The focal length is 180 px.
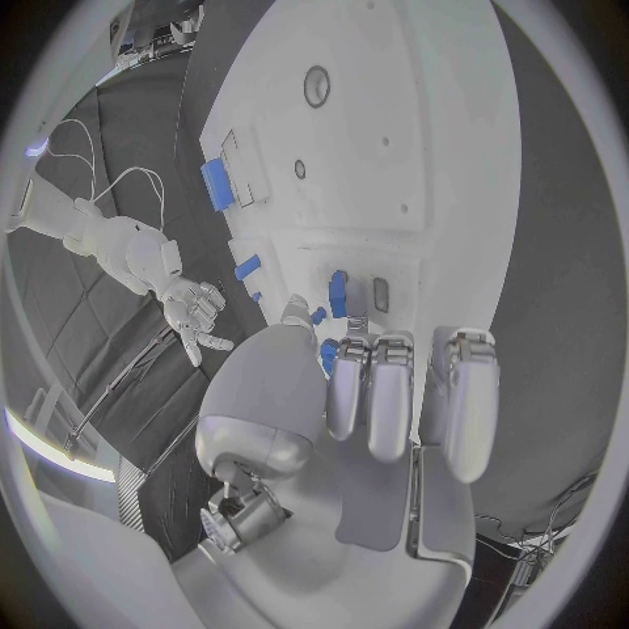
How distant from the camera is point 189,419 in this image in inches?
37.93

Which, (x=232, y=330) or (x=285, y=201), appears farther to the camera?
(x=232, y=330)

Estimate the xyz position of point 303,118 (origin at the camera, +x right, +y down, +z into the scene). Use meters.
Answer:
(-0.010, -0.110, 0.095)

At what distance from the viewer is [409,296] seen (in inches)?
4.38

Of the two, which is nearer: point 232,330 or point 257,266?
point 257,266

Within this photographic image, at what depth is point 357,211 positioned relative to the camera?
108 mm

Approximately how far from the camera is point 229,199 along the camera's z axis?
21.9 centimetres

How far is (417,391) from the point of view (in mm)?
155

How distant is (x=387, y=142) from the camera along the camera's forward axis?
7.3 centimetres

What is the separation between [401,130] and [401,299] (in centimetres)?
8.5

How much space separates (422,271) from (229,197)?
253 millimetres

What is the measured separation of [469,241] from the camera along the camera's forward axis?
0.072 m

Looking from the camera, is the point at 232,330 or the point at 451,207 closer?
the point at 451,207

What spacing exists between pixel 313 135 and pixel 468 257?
116 millimetres

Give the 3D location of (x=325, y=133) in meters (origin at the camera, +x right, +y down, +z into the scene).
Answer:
(0.005, -0.094, 0.091)

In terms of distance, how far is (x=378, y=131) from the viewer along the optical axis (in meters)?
0.072

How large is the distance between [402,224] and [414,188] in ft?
0.062

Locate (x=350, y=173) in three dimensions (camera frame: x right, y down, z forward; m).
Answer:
(0.021, -0.071, 0.097)

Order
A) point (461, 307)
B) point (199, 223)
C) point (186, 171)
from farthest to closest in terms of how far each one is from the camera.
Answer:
point (199, 223), point (186, 171), point (461, 307)

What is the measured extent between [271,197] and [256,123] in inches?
2.55

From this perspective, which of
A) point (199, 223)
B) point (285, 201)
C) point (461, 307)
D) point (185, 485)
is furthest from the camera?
point (185, 485)

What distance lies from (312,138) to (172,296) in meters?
0.341

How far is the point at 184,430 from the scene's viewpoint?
92.2 cm
